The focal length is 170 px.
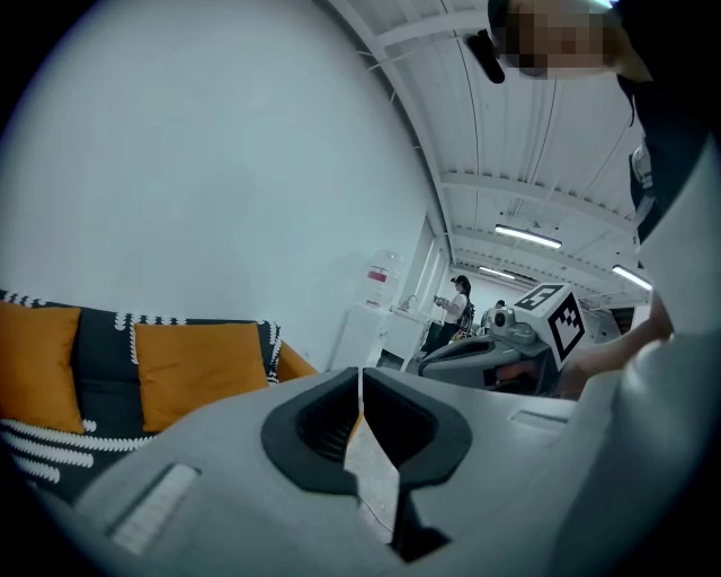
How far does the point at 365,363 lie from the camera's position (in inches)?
48.87

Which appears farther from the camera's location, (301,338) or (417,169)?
(417,169)

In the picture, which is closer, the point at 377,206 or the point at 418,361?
the point at 377,206

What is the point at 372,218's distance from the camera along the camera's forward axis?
1.394 meters

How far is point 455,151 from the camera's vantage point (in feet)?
5.377

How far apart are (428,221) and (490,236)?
1673 mm

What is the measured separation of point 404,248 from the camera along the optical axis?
2146 mm

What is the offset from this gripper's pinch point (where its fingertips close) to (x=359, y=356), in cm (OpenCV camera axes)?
(1.4, 49.2, 115.0)

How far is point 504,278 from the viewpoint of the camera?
4916 millimetres

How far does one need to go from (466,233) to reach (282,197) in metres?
4.302

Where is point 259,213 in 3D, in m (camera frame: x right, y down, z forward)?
(-0.452, -0.338, 0.694)

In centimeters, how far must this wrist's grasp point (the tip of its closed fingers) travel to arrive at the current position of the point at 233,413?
8.3

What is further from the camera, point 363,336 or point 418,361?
point 418,361

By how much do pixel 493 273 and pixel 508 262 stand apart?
2.188 feet

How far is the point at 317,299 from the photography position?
1144 mm

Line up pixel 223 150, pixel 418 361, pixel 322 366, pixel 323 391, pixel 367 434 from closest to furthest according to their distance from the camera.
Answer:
1. pixel 323 391
2. pixel 223 150
3. pixel 367 434
4. pixel 322 366
5. pixel 418 361

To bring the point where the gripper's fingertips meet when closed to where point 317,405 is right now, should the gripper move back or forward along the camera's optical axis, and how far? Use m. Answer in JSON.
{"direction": "back", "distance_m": 0.042}

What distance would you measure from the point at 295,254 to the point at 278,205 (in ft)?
0.907

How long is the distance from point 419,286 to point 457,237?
187.6 centimetres

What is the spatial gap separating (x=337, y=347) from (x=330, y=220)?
106.9 centimetres

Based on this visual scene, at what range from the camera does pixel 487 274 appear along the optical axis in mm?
5188

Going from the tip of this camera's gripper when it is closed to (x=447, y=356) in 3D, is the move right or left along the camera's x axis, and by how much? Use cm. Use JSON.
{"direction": "right", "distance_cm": 10.1}

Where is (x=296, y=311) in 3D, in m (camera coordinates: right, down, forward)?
(-0.379, 0.160, 1.031)

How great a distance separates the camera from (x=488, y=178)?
1756 millimetres

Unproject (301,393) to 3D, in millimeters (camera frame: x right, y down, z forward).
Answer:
(-27, 53, 74)

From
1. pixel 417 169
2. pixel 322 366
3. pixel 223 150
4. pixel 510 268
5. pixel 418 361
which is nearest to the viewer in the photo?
pixel 223 150

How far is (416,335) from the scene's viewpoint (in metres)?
2.145
